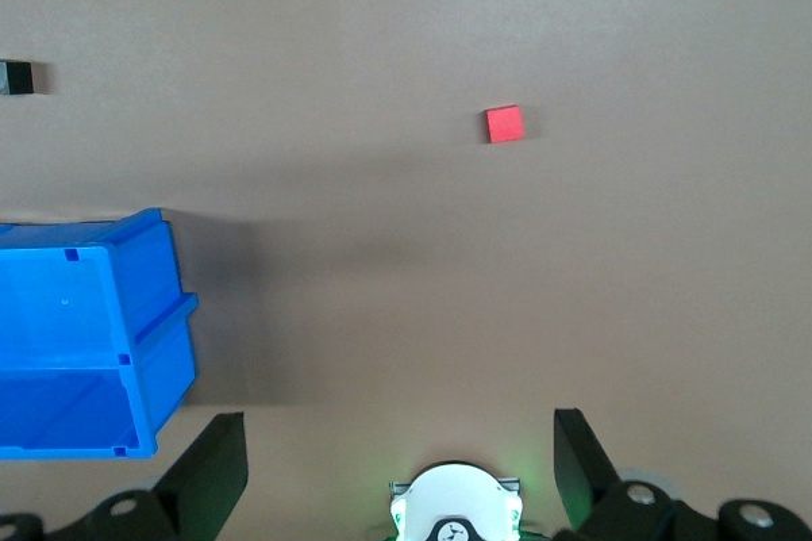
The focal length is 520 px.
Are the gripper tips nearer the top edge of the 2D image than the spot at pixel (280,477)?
Yes.
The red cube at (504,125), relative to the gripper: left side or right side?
I'm going with right.
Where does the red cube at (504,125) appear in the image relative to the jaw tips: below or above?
In the image, the red cube at (504,125) is above the jaw tips.
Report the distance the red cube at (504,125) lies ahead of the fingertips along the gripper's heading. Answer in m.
Roughly 0.42 meters.
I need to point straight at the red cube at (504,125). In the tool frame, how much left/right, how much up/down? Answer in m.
Go 0.09 meters to the right and 0.12 meters up.
